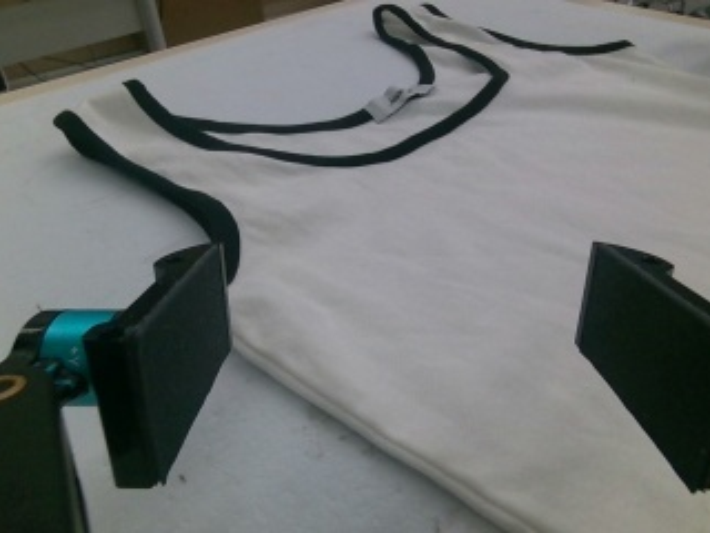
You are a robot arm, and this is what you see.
what is distance of the small neck label near (393, 101) to the camera
Give it in centimetres. Roughly is fine.
Answer: 30 cm
From the camera's point of view, which is nearer: the surface at (267, 174) or the surface at (154, 38)?
Answer: The surface at (267, 174)
Depth to the surface at (282, 165), please. Give it in centimetres. Roughly is fine.
Answer: 24 cm
Is the surface at (553, 63) set back farther from the camera than the surface at (558, 163)?
Answer: Yes
